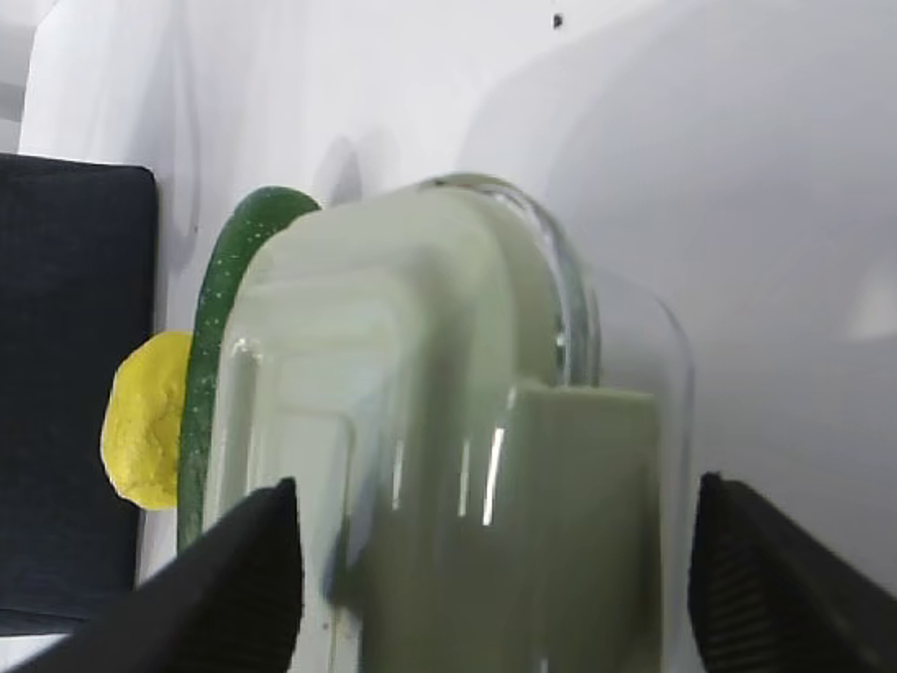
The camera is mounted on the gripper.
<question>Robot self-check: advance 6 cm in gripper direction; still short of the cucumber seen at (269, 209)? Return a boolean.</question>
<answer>true</answer>
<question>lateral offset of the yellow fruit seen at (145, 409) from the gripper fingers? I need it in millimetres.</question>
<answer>121 mm to the left</answer>
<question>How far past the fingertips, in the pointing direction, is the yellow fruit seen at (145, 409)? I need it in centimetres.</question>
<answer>16.0 cm</answer>
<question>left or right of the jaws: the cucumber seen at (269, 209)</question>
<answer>left</answer>
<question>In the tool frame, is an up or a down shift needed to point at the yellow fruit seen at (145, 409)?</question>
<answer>down</answer>
